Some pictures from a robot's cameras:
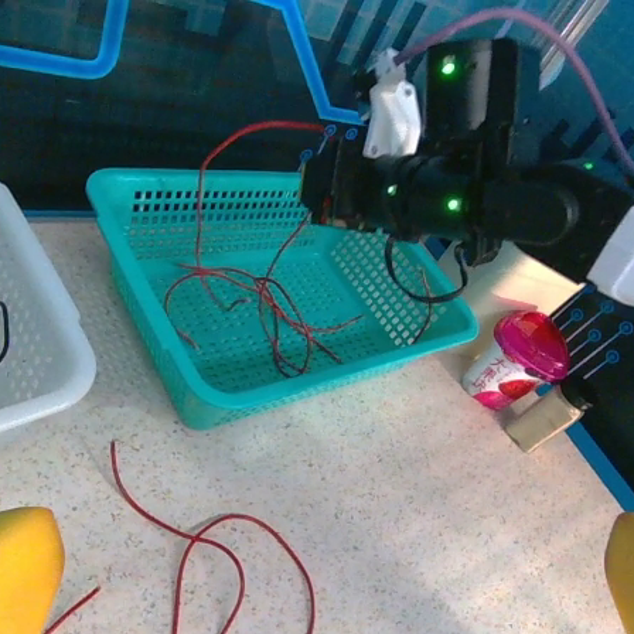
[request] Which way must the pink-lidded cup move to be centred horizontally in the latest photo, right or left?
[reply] left
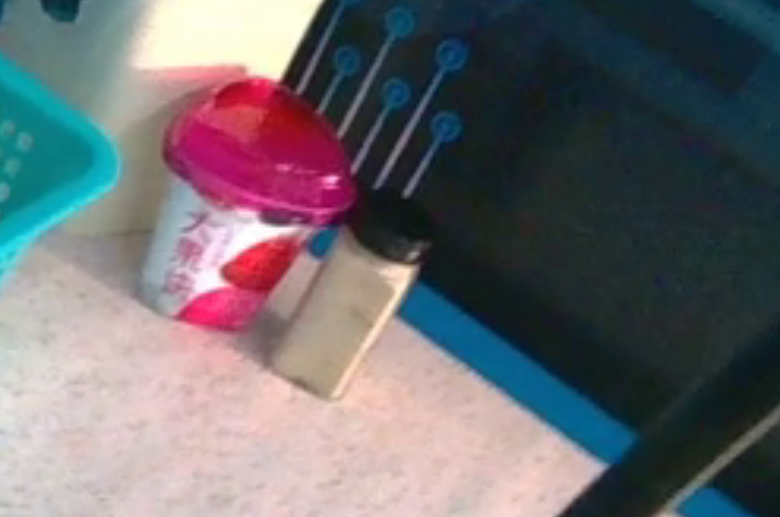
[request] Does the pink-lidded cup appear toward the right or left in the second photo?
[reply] left
